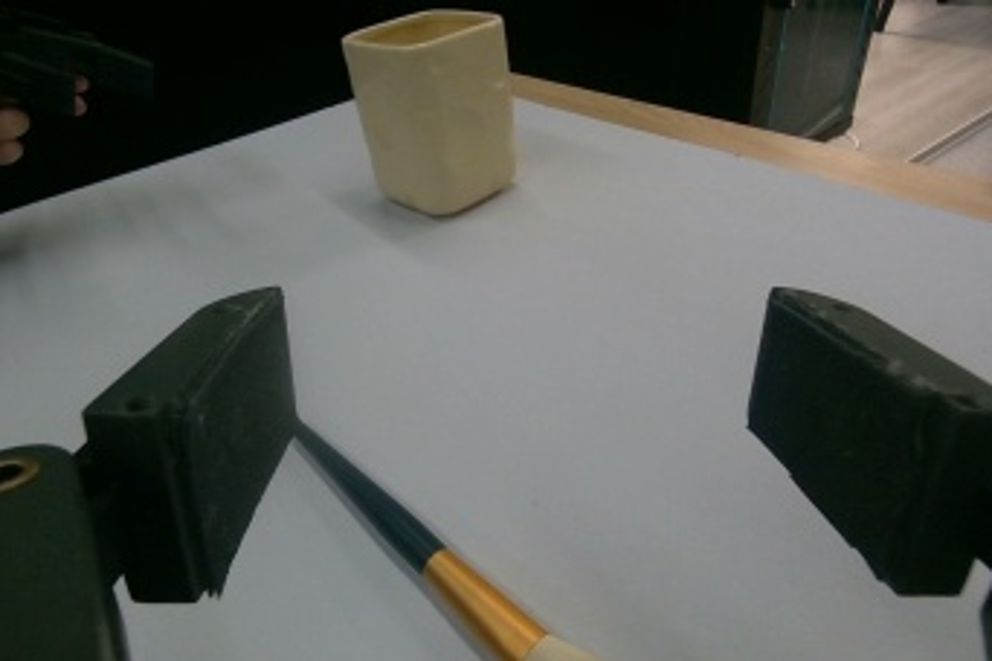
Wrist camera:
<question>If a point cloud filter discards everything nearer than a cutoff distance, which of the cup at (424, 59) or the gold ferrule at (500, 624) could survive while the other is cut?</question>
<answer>the cup</answer>
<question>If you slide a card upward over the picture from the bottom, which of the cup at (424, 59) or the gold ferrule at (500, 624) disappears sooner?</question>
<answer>the gold ferrule</answer>
